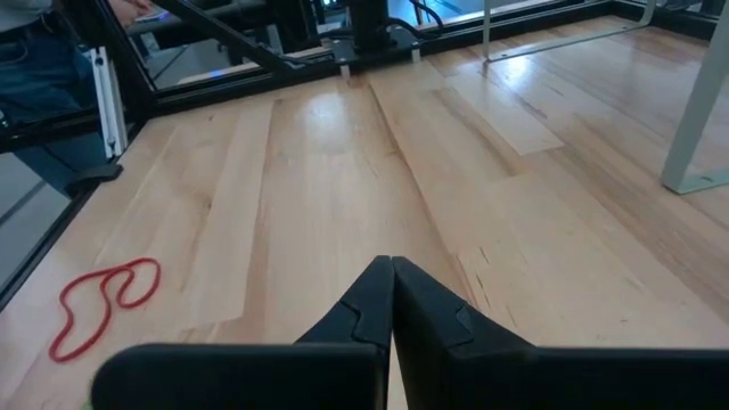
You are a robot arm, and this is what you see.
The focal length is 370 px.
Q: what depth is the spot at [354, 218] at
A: 0.289 meters
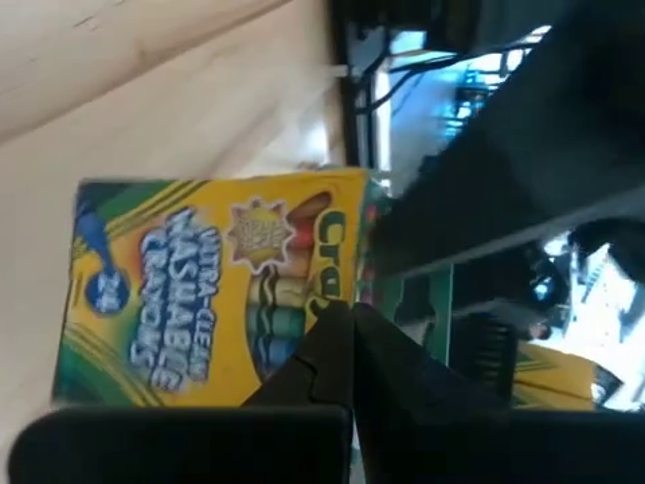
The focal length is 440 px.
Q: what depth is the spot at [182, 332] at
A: 0.120 meters
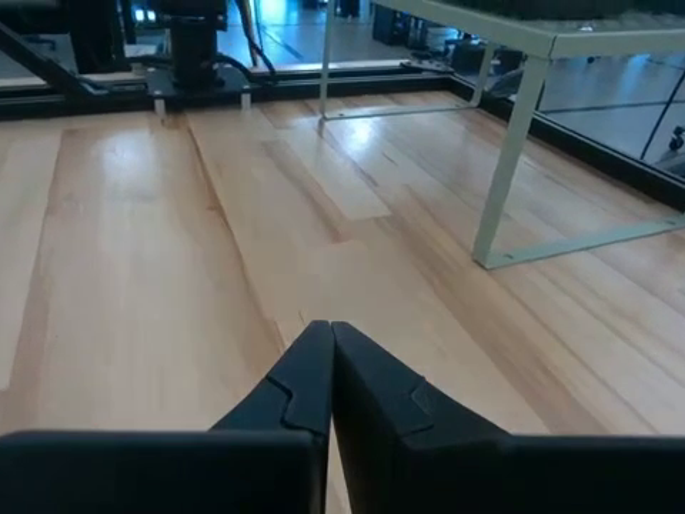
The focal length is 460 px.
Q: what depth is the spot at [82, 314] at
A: 0.260 meters
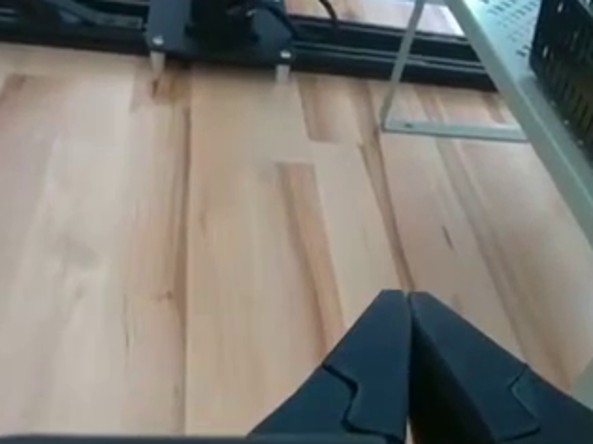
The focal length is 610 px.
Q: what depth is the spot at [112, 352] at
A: 0.334 meters
